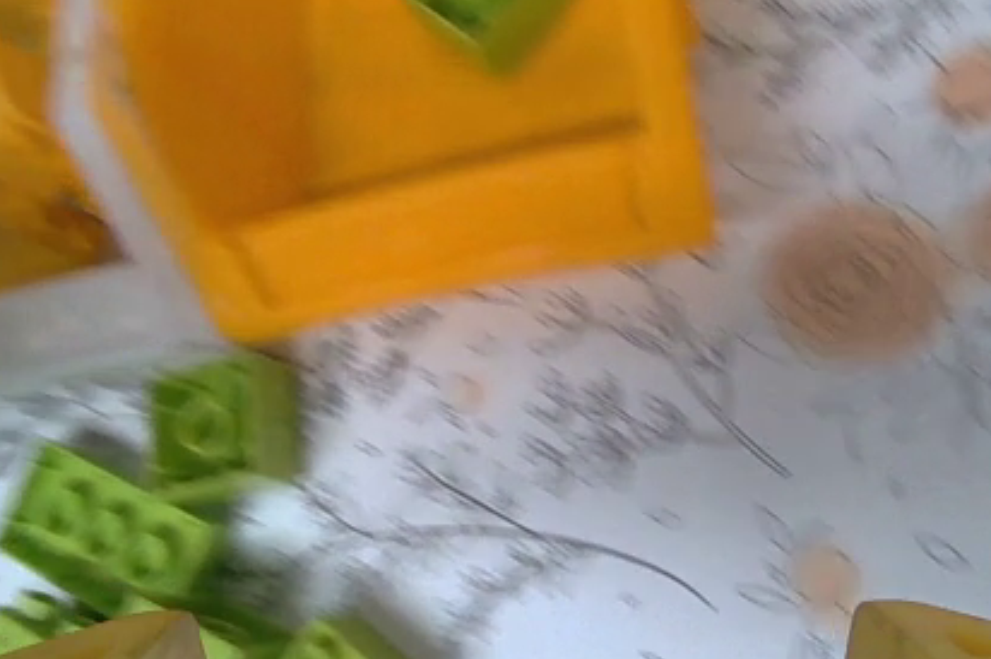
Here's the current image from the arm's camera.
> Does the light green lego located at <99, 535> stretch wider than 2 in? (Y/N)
N
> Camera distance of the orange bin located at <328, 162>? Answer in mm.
264 mm
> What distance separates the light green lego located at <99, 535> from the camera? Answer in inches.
9.7 in
